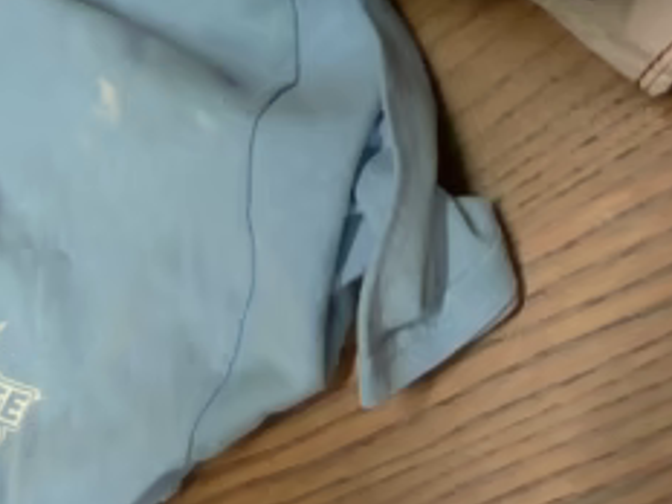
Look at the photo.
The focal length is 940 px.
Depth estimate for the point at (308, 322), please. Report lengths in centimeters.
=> around 28 cm
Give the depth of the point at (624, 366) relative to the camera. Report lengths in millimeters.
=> around 265 mm
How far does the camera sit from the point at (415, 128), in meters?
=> around 0.27 m
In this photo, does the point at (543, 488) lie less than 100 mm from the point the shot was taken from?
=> no
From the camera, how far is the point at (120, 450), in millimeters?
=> around 309 mm
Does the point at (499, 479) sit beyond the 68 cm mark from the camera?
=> no
